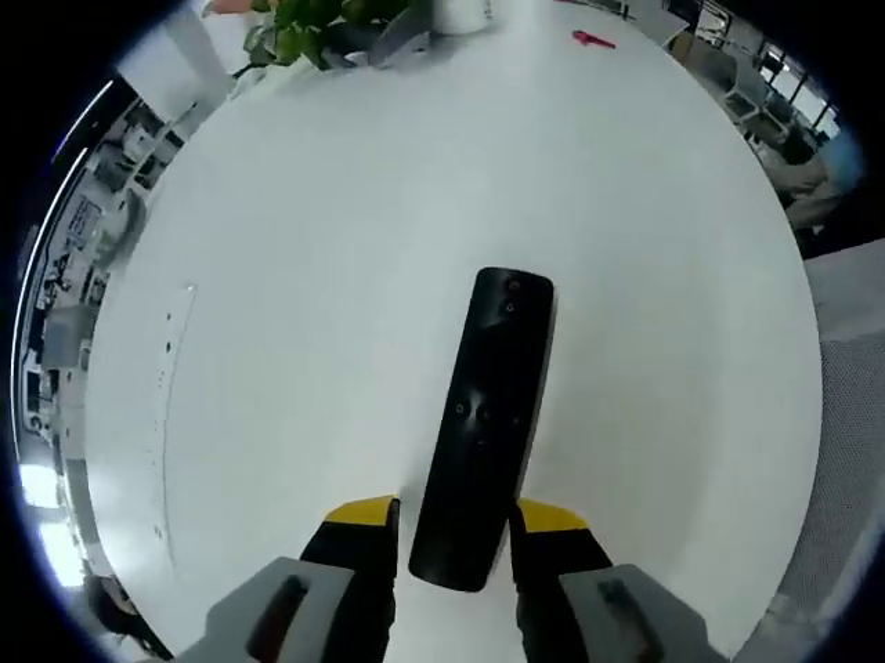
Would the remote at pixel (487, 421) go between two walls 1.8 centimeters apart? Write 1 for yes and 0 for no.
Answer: 0
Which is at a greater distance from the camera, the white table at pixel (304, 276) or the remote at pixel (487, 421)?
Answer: white table
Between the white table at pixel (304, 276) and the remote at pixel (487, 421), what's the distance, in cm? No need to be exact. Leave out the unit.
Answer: 15
